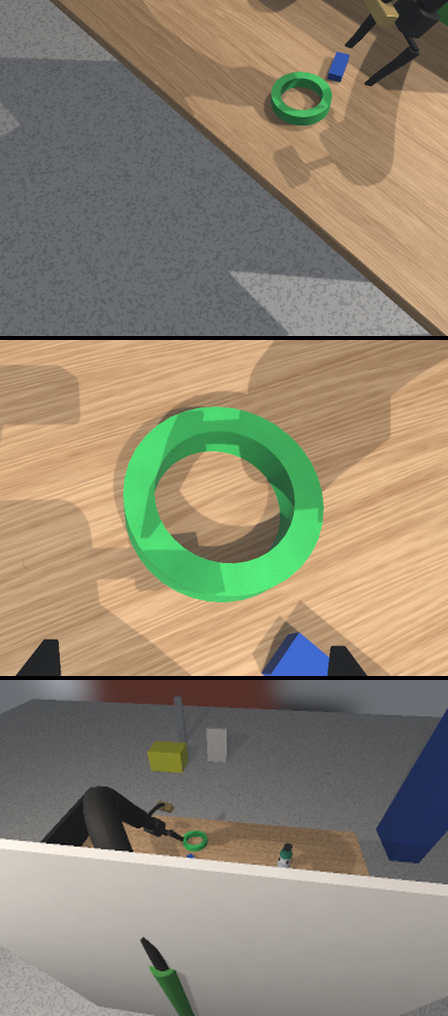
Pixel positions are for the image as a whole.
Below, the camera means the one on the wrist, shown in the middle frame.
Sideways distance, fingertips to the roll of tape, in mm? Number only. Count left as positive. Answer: -32
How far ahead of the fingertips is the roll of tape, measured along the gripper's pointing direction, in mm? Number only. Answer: 136
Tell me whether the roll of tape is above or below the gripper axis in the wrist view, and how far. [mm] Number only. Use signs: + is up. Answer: 51
